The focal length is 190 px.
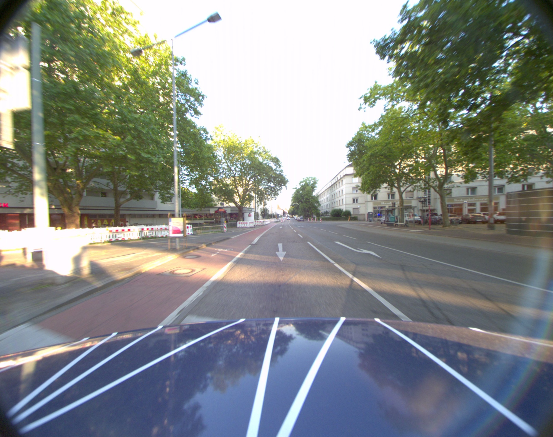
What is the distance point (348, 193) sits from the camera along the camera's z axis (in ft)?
187

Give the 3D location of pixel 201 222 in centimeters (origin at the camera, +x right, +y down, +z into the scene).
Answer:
(-1689, 28, 4329)

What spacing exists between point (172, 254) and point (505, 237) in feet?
64.3

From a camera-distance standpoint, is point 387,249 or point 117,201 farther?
point 117,201

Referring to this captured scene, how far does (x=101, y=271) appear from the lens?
5.82 m

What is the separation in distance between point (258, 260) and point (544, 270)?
952cm

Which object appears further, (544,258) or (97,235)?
(97,235)

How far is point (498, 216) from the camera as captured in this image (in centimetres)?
2536

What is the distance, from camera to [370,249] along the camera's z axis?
9.95m

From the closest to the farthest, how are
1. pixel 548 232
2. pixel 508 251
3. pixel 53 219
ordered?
pixel 508 251 < pixel 548 232 < pixel 53 219

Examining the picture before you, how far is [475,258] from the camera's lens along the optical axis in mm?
7893

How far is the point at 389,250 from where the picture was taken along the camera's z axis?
388 inches

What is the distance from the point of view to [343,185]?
196 feet

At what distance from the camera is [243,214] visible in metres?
46.4

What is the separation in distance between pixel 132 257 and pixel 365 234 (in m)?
18.3

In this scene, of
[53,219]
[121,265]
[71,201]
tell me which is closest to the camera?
[121,265]

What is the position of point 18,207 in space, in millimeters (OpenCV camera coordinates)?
(-29974, -1527, 22426)

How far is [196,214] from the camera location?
5111cm

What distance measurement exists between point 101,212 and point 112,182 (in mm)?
5771

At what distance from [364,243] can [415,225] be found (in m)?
20.1

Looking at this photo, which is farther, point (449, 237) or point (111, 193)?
point (111, 193)

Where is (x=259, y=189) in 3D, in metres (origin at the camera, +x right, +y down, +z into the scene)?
(-3.05, -5.43, 33.76)

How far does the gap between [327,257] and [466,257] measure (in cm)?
570
